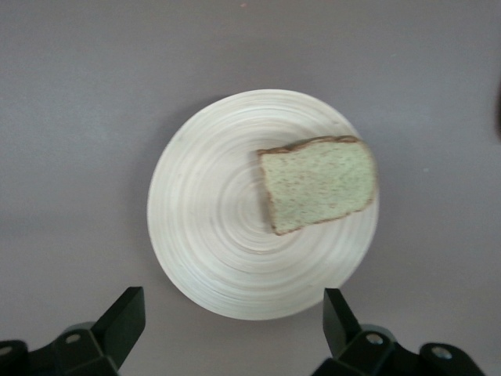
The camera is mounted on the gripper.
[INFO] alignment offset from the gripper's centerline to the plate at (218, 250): Left by 1.5 inches and down by 1.5 inches
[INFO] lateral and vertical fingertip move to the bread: Right by 3.9 inches and up by 2.2 inches
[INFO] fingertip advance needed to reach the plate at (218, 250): 9.7 inches
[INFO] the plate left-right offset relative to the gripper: Left by 1.5 inches
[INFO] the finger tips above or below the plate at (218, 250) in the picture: Below
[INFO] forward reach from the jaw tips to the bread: 9.3 inches
